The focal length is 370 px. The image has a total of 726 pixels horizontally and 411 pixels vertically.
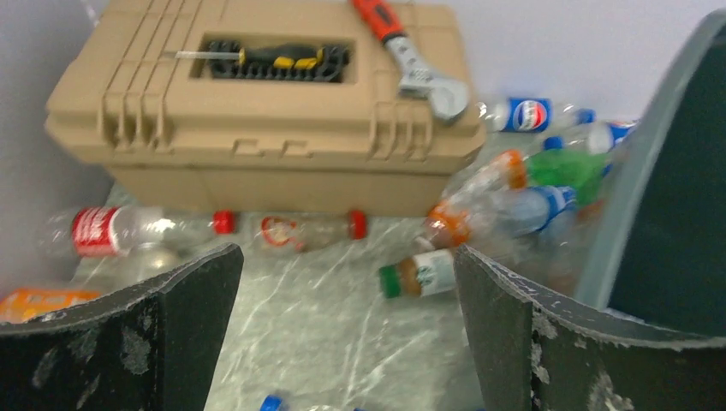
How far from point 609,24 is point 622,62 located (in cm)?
8.7

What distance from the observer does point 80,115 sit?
347mm

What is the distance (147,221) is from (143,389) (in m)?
0.457

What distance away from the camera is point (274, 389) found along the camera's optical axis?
1.390ft

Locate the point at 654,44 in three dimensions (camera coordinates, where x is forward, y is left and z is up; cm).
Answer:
(56.7, -45.4, 25.5)

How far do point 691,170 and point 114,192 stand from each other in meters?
0.710

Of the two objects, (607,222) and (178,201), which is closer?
(607,222)

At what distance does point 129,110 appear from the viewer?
35.0 cm

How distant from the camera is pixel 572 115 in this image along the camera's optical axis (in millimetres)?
654

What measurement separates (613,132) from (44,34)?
32.99 inches

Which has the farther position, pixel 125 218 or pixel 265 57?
pixel 125 218

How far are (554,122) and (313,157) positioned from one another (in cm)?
48.0

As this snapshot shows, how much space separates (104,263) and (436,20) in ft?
1.757

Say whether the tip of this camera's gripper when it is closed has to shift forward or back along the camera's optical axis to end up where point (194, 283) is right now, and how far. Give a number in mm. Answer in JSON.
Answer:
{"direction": "back", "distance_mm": 42}

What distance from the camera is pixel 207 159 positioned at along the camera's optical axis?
37.9 cm

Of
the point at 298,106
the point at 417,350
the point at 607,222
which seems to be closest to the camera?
the point at 607,222

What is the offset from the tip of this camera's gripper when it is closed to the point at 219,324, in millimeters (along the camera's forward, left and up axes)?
(-23, 43, -22)

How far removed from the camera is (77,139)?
1.172 feet

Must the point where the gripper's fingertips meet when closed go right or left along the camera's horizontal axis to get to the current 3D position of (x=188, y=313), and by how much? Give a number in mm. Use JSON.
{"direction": "left", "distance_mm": 43}

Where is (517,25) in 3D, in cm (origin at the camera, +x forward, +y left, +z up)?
(54.3, -23.0, 27.1)

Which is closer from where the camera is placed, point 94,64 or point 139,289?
point 139,289

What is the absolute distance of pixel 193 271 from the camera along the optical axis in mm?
108

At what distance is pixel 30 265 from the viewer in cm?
44.2

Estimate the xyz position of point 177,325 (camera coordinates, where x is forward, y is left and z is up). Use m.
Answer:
(0.099, 0.050, -0.032)

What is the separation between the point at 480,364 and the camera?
0.386ft

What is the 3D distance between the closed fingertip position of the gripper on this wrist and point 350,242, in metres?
0.381

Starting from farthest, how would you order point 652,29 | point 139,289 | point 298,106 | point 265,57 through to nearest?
1. point 652,29
2. point 265,57
3. point 298,106
4. point 139,289
